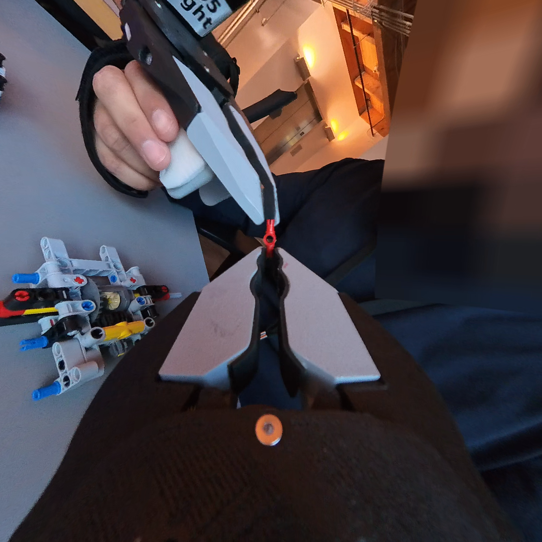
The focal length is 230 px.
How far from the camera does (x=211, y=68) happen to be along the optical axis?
167 millimetres

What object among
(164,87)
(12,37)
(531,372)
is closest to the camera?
(164,87)

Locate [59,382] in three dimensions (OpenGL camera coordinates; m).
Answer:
(-0.101, -0.053, -0.109)

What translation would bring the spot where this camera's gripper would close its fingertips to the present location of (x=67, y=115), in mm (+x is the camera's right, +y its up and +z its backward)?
(-208, 144, -81)

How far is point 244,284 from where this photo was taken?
0.099 meters

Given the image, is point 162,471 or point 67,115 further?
point 67,115

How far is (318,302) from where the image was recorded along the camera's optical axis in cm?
9.0

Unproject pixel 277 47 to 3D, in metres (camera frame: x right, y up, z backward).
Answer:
(0.121, 4.082, -4.150)

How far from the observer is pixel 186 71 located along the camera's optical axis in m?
0.129

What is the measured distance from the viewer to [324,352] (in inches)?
2.79

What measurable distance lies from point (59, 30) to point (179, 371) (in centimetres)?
52.0

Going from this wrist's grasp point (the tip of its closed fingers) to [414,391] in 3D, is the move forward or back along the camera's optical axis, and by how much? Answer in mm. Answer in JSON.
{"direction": "back", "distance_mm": 91}

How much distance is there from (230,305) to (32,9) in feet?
1.634

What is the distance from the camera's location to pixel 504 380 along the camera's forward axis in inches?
7.59

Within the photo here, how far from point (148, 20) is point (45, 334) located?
0.176 m

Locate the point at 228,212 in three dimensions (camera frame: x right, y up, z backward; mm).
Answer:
(-74, 102, -397)

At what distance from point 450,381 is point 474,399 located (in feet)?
0.063

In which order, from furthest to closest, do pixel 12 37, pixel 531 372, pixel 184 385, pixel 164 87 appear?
pixel 12 37 > pixel 531 372 > pixel 164 87 > pixel 184 385

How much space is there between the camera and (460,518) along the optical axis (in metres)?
0.039

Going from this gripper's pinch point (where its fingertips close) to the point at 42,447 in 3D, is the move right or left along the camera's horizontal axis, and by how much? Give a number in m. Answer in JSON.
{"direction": "left", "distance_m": 0.100}

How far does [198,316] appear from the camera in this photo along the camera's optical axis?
0.083m

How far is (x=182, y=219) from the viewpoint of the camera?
0.303m

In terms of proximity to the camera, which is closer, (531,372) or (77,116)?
(531,372)

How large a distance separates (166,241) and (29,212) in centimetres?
10.9

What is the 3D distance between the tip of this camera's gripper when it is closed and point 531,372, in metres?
0.242

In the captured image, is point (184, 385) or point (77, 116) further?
point (77, 116)

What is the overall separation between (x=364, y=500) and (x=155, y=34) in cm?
20.2
